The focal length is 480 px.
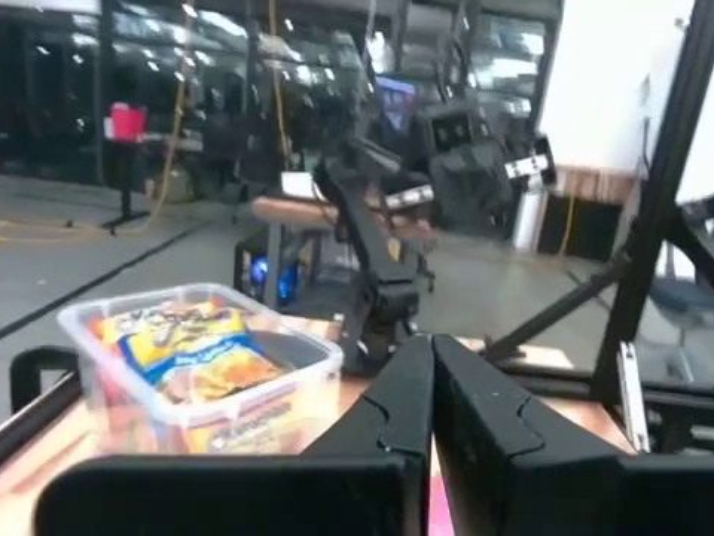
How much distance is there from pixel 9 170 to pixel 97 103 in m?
1.115

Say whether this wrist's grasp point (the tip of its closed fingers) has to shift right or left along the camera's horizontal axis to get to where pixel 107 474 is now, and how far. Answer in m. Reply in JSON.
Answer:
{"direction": "left", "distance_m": 0.036}

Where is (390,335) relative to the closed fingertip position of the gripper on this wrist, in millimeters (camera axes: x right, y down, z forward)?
(35, 85, 641)

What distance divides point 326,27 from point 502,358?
4.582m

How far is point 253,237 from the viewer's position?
8.733 feet

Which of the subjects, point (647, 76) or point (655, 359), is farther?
point (647, 76)

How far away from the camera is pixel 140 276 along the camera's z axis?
3.300 m

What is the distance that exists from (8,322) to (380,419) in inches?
118.21

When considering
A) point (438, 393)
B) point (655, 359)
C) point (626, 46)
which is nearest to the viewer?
point (438, 393)

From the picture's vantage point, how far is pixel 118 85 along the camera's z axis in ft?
15.643

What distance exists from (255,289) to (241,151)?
8.603 feet

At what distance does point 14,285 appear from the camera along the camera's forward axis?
2933 millimetres

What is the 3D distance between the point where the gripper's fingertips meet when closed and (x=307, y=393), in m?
0.372

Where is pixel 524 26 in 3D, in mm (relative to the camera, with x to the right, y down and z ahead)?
(1626, -2345, 4563)

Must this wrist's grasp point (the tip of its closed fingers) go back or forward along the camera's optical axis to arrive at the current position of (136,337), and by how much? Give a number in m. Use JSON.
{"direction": "forward", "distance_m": 0.399}

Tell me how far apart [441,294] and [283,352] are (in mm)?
3084

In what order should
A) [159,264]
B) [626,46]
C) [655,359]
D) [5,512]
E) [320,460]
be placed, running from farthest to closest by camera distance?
[626,46] > [159,264] > [655,359] > [5,512] > [320,460]

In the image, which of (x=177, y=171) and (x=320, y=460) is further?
(x=177, y=171)

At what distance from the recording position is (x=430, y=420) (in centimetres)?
6.9

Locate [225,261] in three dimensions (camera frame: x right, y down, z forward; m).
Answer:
(-0.994, -0.050, 3.754)

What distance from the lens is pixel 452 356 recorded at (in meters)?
0.091

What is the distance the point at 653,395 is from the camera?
740mm

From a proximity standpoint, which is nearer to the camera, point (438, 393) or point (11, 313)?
point (438, 393)

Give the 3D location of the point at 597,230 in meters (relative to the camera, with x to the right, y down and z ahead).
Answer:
(2.513, -0.397, 4.861)

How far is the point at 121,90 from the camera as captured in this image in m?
4.777

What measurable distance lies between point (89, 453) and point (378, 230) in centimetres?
48.4

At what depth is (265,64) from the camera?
15.268ft
